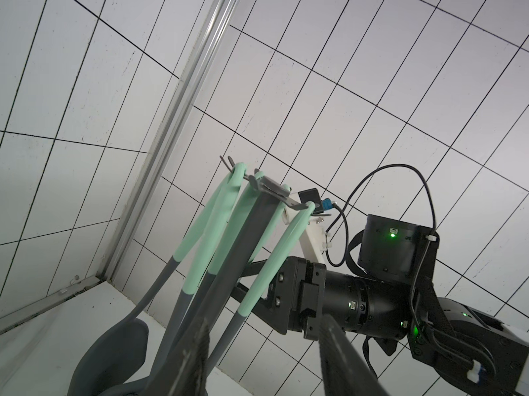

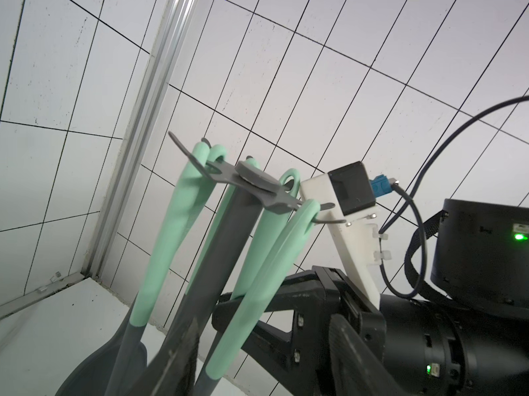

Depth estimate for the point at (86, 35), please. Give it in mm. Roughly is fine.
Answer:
It's roughly 317 millimeters from the lens.
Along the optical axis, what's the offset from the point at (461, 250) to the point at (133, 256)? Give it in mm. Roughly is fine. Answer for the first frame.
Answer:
Roughly 122 millimeters farther from the camera.
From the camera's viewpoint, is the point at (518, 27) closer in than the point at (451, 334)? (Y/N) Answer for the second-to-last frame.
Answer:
N
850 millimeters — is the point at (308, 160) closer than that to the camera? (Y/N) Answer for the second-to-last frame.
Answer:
Y
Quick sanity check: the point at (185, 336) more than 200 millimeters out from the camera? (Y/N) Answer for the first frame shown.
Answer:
N
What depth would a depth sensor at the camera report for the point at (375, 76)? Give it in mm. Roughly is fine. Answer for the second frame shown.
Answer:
About 358 millimeters.
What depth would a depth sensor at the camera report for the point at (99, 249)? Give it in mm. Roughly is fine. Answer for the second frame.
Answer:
505 millimeters or so.
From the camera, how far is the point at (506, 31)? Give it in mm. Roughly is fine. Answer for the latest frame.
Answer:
It's roughly 317 millimeters from the lens.
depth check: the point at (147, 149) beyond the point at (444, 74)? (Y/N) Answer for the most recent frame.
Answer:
Y
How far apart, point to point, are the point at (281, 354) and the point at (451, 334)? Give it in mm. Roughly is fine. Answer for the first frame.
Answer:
I'd say 392 millimeters.
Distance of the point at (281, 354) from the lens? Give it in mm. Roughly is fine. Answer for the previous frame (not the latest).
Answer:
496 millimeters.
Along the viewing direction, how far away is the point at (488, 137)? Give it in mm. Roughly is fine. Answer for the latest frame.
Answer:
It's roughly 337 millimeters from the lens.
